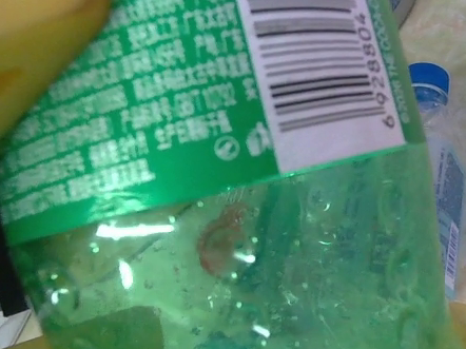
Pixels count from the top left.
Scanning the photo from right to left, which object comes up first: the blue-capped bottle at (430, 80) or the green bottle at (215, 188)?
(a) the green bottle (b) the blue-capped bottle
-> (b)
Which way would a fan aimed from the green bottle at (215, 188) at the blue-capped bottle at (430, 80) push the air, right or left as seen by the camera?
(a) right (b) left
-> (a)
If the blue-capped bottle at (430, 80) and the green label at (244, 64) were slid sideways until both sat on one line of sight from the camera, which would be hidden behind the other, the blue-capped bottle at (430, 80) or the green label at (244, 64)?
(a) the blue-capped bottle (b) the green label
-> (a)
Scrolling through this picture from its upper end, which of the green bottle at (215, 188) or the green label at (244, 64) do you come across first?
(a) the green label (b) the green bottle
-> (a)
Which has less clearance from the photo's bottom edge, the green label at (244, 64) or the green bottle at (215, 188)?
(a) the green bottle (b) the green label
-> (a)
